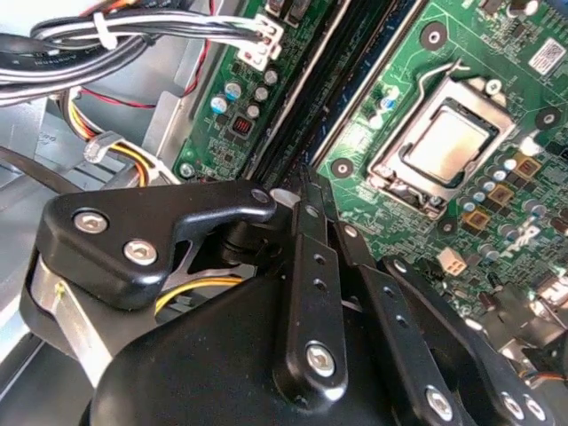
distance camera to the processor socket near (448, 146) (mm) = 179
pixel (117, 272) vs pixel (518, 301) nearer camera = pixel (117, 272)
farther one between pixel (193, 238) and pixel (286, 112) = pixel (286, 112)
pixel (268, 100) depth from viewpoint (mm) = 167
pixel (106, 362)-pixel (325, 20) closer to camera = pixel (106, 362)
